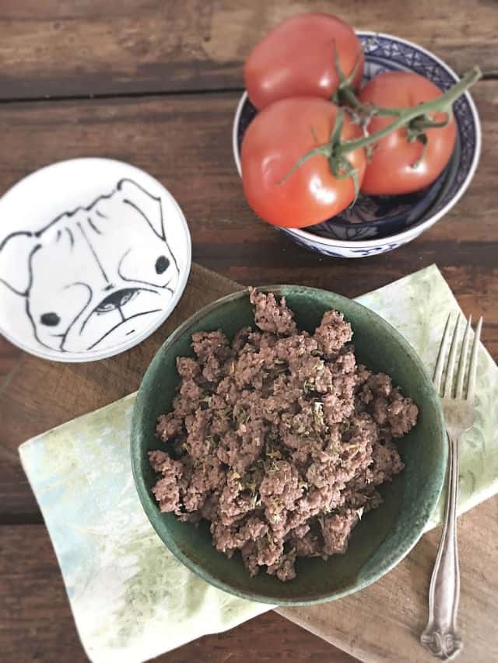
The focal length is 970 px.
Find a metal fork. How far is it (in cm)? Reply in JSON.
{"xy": [448, 547], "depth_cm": 51.7}
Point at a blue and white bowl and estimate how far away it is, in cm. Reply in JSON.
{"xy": [391, 211], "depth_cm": 55.8}
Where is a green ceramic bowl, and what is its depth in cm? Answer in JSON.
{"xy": [374, 528], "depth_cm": 48.3}
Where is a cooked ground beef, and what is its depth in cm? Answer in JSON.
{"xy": [278, 438], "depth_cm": 47.7}
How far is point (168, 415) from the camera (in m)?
0.50
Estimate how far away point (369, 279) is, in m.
0.57
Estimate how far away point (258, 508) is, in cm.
47.6
